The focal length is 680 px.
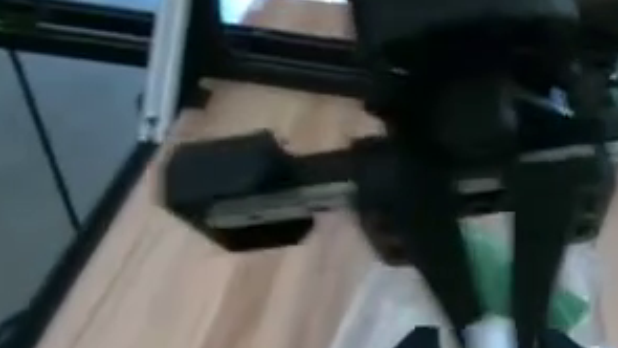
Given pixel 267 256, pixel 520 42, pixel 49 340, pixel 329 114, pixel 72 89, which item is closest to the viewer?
pixel 520 42

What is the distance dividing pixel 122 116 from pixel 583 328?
5.268ft

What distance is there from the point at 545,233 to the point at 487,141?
3.0 cm

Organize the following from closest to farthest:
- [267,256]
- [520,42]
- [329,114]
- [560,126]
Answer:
[520,42] < [560,126] < [267,256] < [329,114]

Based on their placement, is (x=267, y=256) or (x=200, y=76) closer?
(x=267, y=256)

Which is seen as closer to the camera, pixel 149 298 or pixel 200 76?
pixel 149 298

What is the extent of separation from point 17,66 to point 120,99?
3.727ft

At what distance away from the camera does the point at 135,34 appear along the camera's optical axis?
71.6 centimetres

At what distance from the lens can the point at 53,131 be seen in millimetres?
1831

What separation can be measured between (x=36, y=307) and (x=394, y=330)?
227 millimetres

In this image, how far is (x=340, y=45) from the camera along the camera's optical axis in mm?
693

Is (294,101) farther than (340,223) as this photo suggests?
Yes

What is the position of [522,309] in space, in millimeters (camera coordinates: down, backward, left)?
(35, -166, -55)

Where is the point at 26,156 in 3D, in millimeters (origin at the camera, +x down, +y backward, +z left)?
(-36, -1770, 663)

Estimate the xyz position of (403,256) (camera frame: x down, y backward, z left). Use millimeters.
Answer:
(26, -210, -30)

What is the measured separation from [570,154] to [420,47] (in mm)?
51

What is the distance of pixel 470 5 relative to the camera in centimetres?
14.6

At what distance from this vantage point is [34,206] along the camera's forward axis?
5.356ft

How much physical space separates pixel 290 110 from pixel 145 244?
19.8cm

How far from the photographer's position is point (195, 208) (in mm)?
202

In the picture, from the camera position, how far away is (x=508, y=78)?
17.8cm

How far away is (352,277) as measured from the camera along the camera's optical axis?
1.564 ft

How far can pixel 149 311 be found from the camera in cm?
45.5
